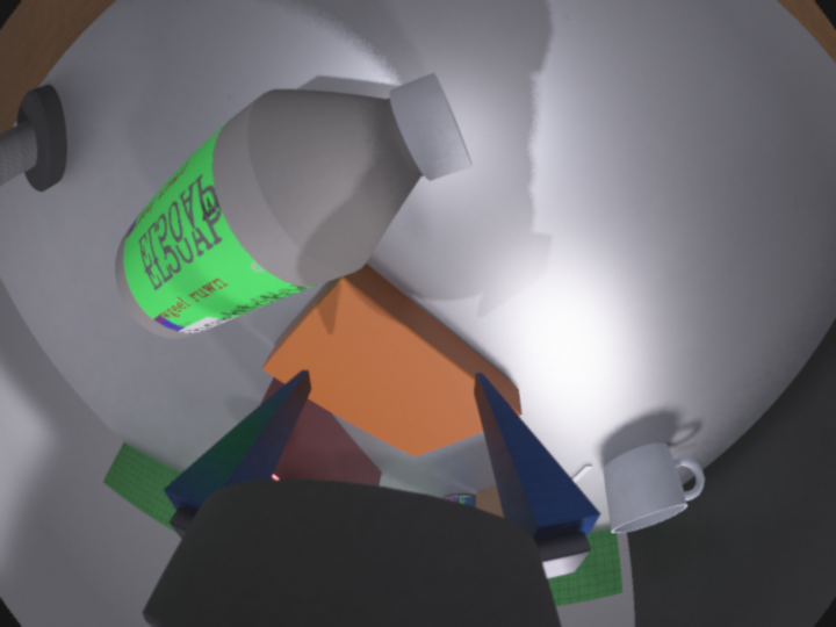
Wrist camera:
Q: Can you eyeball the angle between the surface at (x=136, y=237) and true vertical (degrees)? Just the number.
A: 46
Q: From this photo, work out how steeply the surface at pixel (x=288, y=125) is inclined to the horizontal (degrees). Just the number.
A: 51
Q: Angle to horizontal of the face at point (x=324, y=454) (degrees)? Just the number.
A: 90
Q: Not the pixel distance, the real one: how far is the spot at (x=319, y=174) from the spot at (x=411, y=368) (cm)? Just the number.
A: 11.5
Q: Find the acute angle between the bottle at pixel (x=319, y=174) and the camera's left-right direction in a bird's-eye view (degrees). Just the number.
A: 23
